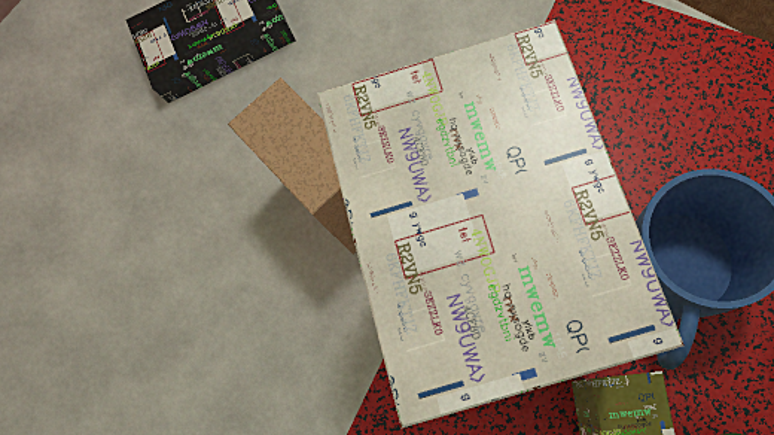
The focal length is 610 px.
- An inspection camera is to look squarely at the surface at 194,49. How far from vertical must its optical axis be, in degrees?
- 0°
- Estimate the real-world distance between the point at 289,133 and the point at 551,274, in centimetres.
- 23 centimeters
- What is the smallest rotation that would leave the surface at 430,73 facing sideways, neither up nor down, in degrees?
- 90°
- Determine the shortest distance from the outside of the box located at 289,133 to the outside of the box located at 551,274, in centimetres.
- 2 centimeters
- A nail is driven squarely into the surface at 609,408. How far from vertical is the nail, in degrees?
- 0°
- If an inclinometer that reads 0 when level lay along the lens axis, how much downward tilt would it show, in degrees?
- 71°
